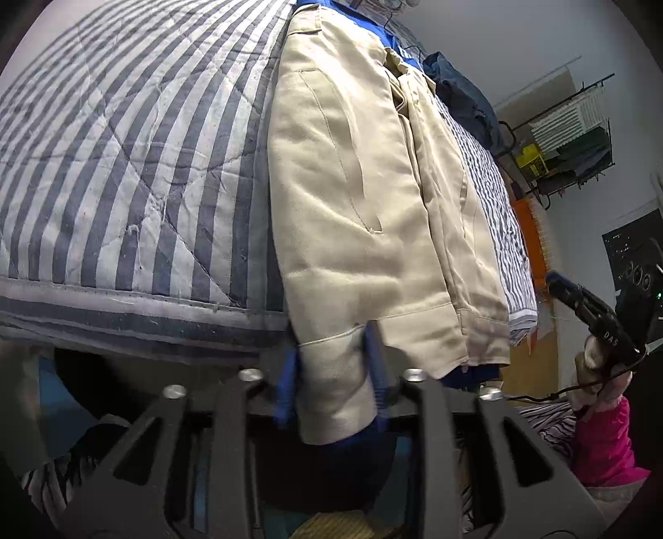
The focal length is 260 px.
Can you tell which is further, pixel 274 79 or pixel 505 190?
pixel 505 190

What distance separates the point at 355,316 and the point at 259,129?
0.509 ft

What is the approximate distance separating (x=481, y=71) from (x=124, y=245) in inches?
103.73

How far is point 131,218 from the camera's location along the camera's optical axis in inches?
4.35

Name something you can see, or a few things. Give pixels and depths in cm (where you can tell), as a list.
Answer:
- beige jacket (365,199): 18.8 cm
- blue-and-white striped quilt (124,157): 11.5 cm
- wire rack (568,137)

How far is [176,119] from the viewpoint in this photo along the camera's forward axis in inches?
5.64

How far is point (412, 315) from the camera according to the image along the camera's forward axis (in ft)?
0.579

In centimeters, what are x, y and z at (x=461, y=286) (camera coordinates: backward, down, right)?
(-22.7, 2.4, 12.8)

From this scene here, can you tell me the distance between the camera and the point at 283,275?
13.7cm

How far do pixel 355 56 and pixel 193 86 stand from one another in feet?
0.687

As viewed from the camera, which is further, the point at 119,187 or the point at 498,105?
the point at 498,105

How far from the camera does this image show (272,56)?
0.703ft

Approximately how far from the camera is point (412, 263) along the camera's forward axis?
0.656 ft

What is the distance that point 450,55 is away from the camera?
143.7cm

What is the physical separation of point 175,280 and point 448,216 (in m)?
0.244

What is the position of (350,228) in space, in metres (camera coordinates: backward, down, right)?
(-0.163, -0.021, 0.013)

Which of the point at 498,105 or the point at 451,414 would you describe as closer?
the point at 451,414

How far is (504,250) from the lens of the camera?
1.361ft
